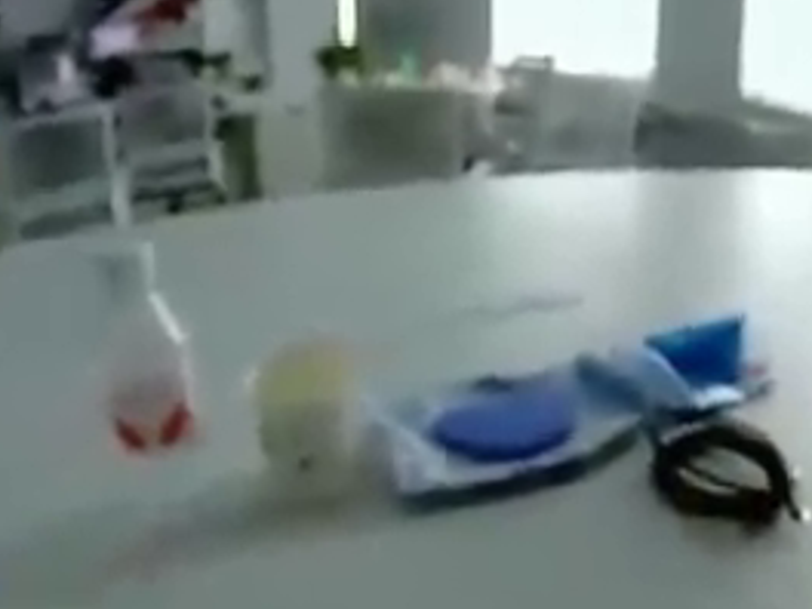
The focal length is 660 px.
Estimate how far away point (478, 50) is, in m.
4.447
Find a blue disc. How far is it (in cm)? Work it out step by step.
Pixel: (502, 425)
Endpoints: (432, 424), (573, 424)
Span in pixels = 573 - 432 = 141 px
Physical span ≈ 10.2 cm
Distance = focal length * physical span / span in pixels = 660 * 10.2 / 141 = 47.7 cm
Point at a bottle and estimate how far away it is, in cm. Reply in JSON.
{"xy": [146, 364], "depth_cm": 33.2}
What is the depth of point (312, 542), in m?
0.376
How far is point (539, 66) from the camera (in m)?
2.802
